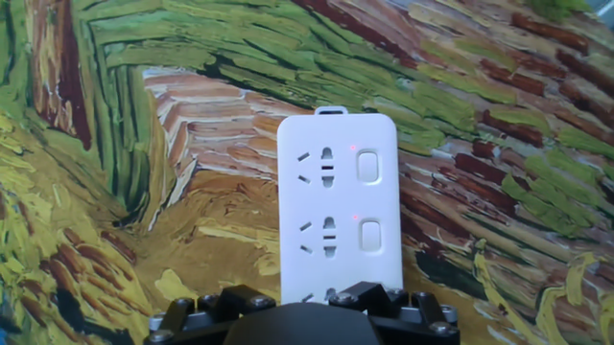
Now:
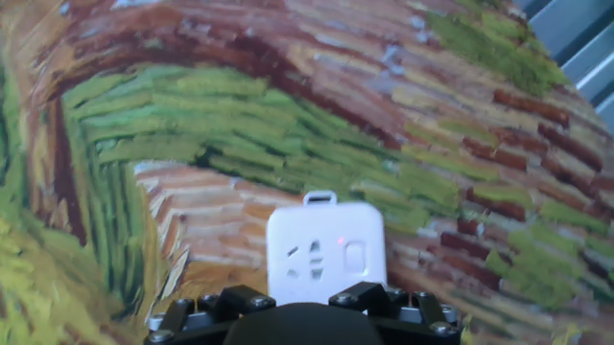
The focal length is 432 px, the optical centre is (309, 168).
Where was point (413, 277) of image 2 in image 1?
[426, 197]
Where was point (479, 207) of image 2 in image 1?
[495, 130]
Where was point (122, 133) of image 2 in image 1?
[131, 38]
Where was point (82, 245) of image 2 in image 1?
[86, 149]
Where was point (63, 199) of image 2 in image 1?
[68, 101]
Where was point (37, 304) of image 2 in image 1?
[38, 207]
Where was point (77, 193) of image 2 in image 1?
[83, 95]
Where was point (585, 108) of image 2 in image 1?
[605, 36]
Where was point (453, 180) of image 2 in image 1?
[469, 102]
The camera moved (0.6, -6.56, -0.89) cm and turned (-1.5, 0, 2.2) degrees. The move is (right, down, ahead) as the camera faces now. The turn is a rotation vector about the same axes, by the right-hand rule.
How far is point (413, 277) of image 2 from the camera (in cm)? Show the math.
Match in image 1: (426, 197)
Lens distortion: small
Corrected for the turn = (426, 197) rotated by (1.5, 0, -2.2) degrees = (427, 181)
Disparity in y = 181 - 277 = -96 px
Pixels from centre = 181 - 168 = 13 px
Depth = (focal length · move down - pixels from centre · move ahead) / disparity = (432 · (-6.56) - 13 · (-0.89)) / (-96) = (-2833.92 - (-11.57)) / (-96) = -2822.35 / (-96) = 29.4 cm
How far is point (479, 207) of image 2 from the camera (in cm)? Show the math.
Match in image 1: (495, 130)
Lens distortion: small
Corrected for the turn = (495, 130) rotated by (1.5, 0, -2.2) degrees = (494, 111)
Disparity in y = 111 - 207 = -96 px
Pixels from centre = 111 - 168 = -57 px
Depth = (focal length · move down - pixels from centre · move ahead) / disparity = (432 · (-6.56) - (-57) · (-0.89)) / (-96) = (-2833.92 - 50.73) / (-96) = -2884.65 / (-96) = 30.0 cm
